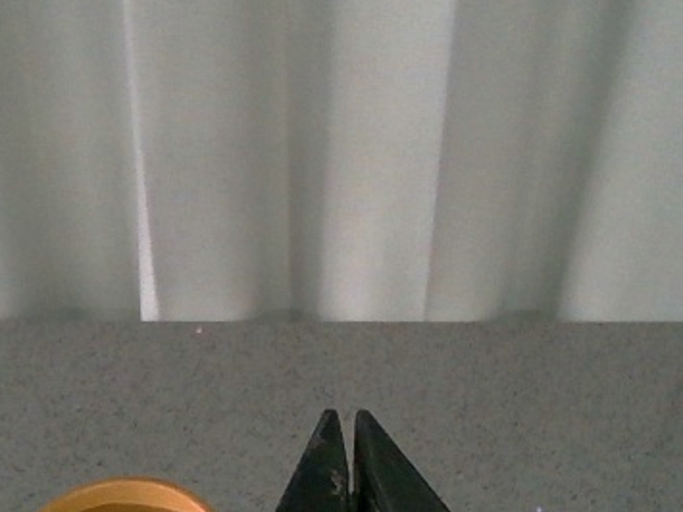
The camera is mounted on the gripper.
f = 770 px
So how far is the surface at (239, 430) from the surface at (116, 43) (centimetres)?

The distance is about 26.2 cm.

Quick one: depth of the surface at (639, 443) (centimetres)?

Close to 51.2 cm.

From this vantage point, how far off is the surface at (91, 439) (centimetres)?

About 48.2 cm from the camera.

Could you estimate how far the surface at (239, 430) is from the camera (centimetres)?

Roughly 49.9 cm.

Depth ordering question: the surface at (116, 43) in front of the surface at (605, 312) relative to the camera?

yes

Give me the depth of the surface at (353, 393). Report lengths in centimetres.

It's about 53.6 cm away.

